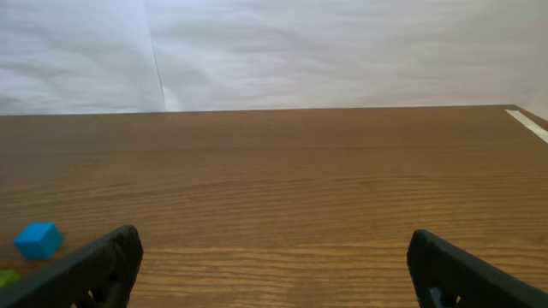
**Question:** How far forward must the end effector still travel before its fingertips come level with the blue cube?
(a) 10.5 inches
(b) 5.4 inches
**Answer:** b

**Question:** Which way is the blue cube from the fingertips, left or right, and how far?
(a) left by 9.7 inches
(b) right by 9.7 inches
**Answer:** a

